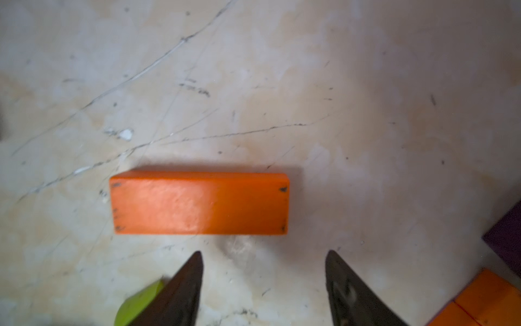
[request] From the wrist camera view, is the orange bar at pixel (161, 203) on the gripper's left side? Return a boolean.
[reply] True
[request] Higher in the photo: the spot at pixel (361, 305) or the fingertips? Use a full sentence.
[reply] The fingertips are higher in the photo.
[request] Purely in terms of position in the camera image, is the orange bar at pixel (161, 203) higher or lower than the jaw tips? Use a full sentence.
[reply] The orange bar at pixel (161, 203) is higher in the camera image.
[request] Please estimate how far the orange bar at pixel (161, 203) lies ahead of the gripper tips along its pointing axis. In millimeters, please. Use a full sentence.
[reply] The approach-axis offset between the TCP and the orange bar at pixel (161, 203) is 10 mm.
